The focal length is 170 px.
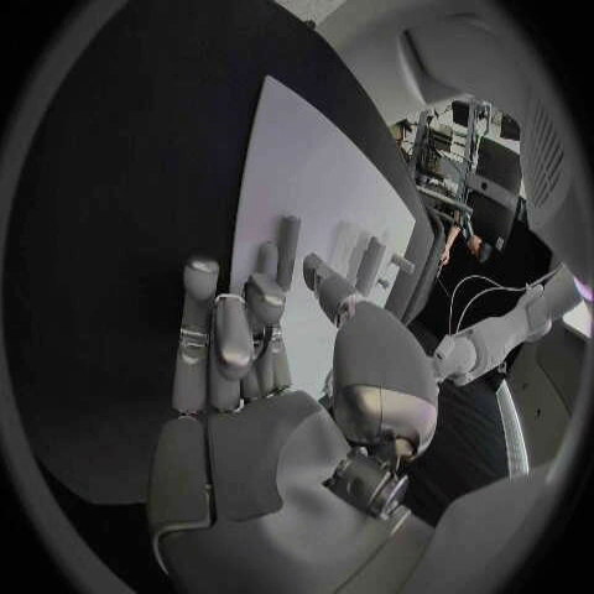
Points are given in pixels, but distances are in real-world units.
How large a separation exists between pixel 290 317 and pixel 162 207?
0.488ft

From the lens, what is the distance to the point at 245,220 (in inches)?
4.68

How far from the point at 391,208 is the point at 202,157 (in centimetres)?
27.1

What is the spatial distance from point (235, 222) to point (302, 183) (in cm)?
6.4

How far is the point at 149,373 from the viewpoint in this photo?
116mm

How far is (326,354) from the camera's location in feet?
0.917

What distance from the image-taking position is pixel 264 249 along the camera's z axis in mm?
136

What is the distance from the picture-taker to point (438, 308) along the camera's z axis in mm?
1964

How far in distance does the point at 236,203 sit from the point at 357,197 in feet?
0.463

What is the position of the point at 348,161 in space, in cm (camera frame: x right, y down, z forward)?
(6.0, -11.5, 15.0)

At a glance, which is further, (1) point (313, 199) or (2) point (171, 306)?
(1) point (313, 199)

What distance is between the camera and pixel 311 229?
15.9 centimetres

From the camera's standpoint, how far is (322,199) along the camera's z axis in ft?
0.499

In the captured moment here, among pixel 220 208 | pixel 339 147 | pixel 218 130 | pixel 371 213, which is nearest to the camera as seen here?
pixel 218 130

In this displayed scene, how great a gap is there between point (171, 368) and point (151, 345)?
0.029 metres

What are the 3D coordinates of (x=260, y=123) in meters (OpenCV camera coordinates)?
(-0.023, -0.098, 0.092)

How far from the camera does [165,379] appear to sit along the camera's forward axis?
128 mm

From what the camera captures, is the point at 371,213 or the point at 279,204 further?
the point at 371,213

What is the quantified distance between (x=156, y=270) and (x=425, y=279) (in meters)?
1.178

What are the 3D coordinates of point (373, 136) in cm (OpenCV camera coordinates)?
(9.8, -15.6, 15.4)

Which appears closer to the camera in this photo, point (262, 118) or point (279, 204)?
point (262, 118)

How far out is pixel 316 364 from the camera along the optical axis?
0.894ft

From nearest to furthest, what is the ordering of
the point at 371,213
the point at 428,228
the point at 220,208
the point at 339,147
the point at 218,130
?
the point at 218,130 < the point at 220,208 < the point at 339,147 < the point at 371,213 < the point at 428,228
